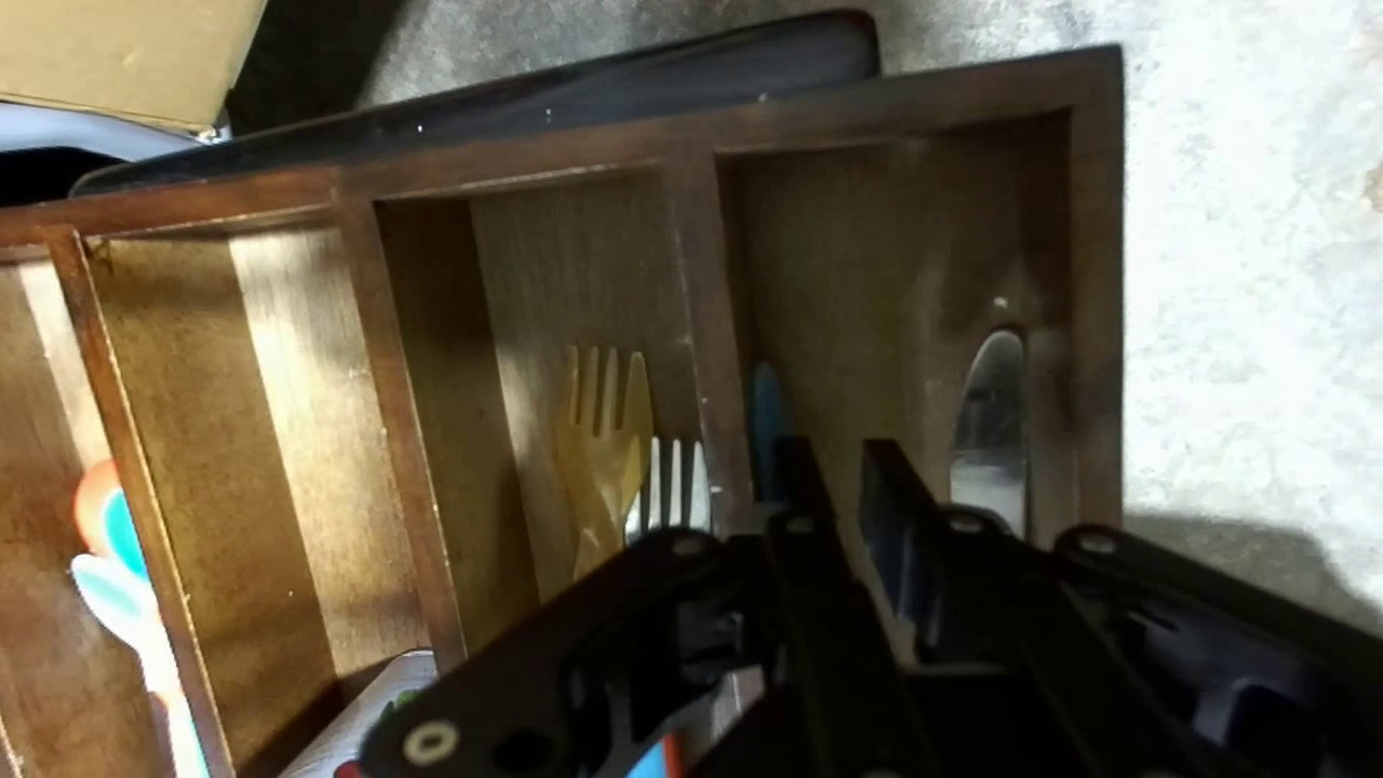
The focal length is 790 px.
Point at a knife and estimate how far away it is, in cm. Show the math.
Location: (987, 446)
Endpoints: (955, 433), (1025, 433)
Apparent span = 1025 - 955 = 70 px
Actual span ≈ 1.5 cm
Depth = focal length × actual span / apparent span = 790 × 1.5 / 70 = 16.9 cm
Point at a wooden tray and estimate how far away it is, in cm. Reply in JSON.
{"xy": [333, 311], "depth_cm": 21.1}
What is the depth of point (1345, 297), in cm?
77.7
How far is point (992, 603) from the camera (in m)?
0.100
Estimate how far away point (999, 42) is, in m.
0.794
